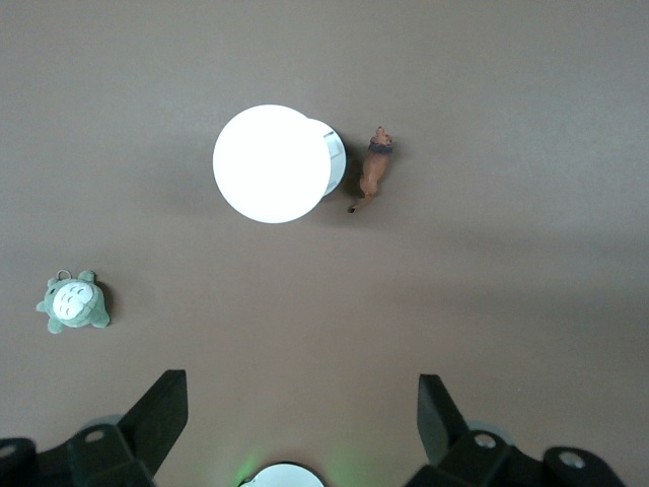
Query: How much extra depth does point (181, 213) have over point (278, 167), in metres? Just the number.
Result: 0.248
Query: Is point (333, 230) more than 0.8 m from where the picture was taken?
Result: No.
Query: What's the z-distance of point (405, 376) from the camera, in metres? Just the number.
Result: 0.658
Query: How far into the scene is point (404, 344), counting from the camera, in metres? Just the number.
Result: 0.647
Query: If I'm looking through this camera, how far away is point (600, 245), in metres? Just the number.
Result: 0.594
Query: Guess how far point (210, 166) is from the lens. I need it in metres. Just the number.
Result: 0.616
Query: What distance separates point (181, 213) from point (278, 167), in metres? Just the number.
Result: 0.313
